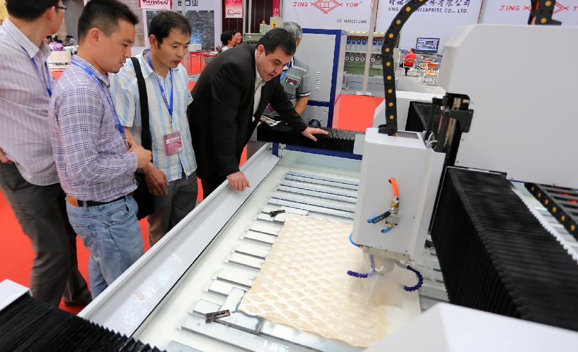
### Give me the range from the camera to the man in striped polo shirt seen at [162, 119].
About 179 centimeters.

### Give me the range from the camera to the grey trousers seen at [172, 206].
About 210 centimeters.

### Give me the range from the camera to the black bellows cover seen at [300, 140].
About 229 centimeters.

